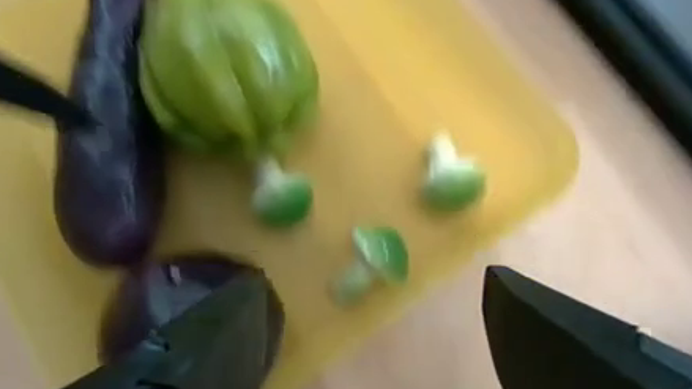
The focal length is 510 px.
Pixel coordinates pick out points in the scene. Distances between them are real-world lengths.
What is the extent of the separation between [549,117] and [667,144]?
0.186ft

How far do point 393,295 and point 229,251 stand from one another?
0.077m

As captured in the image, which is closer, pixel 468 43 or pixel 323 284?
pixel 323 284

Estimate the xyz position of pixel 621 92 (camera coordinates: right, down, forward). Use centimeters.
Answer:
(13.3, -5.0, 25.4)

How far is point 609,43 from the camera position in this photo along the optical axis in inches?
9.95

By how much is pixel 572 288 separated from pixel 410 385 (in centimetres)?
8.4

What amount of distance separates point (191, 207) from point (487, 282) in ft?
0.548

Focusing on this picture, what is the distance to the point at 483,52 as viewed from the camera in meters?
0.257

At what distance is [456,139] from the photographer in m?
0.246

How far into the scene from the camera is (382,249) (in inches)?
8.47

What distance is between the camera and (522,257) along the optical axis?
23.3 cm

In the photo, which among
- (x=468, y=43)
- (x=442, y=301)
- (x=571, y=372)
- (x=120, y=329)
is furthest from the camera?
(x=468, y=43)

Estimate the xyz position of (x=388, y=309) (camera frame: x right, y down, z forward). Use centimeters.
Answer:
(1.9, 5.1, 22.6)

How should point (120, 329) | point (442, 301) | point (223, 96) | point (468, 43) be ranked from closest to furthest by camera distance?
point (120, 329) → point (223, 96) → point (442, 301) → point (468, 43)

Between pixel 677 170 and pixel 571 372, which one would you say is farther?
pixel 677 170

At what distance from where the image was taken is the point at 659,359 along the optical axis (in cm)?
6.6

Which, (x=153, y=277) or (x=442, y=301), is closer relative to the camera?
(x=153, y=277)

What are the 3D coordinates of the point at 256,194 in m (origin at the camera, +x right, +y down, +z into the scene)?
(-0.039, 0.000, 0.220)

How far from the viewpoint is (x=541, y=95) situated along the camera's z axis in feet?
0.830

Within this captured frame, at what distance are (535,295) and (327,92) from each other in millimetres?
182

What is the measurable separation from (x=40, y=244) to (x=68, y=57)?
0.097m

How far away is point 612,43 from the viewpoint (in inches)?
9.90

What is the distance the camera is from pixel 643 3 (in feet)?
0.829
